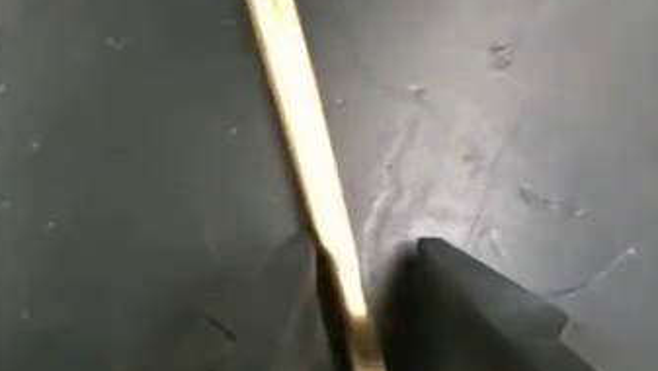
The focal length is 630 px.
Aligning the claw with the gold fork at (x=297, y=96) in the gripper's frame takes 12mm left and 30mm up.
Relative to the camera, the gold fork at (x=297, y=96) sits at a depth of 98mm.
